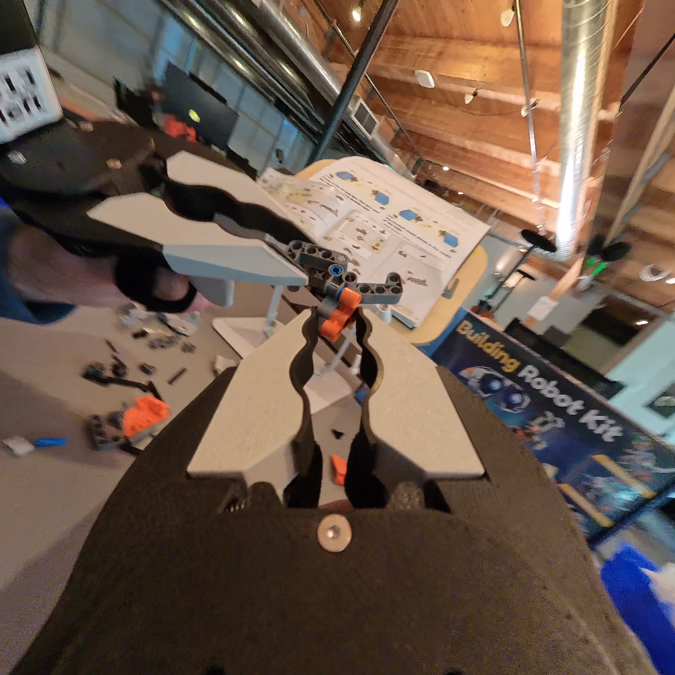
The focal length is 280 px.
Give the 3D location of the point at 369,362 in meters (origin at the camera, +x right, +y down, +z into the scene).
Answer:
(0.012, 0.009, 0.103)

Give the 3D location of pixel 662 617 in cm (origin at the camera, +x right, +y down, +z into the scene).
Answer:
(30.3, 26.1, 26.4)

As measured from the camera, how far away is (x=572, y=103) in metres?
2.195

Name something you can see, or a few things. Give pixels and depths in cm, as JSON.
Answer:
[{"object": "grey build", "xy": [317, 255], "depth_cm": 13.9}, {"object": "open booklet", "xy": [383, 226], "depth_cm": 44.2}, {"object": "dark blue box", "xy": [529, 402], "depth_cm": 33.8}, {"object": "blue pin", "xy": [49, 442], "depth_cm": 20.1}]

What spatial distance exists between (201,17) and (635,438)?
6.941m

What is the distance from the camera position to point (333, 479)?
0.320 m

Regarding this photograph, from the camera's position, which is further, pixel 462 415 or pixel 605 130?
pixel 605 130

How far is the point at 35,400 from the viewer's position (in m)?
0.223

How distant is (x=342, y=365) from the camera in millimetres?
585

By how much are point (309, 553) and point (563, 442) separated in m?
0.376

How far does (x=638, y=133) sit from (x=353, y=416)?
3.619 metres

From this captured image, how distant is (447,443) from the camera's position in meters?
0.069

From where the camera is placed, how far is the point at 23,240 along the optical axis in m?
0.170

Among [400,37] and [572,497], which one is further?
[400,37]

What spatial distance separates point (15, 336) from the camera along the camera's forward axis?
10.11 inches

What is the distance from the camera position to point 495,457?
2.62 inches

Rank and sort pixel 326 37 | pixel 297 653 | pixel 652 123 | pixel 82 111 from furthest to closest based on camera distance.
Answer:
pixel 326 37
pixel 652 123
pixel 82 111
pixel 297 653

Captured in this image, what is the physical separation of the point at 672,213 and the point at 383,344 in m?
5.992
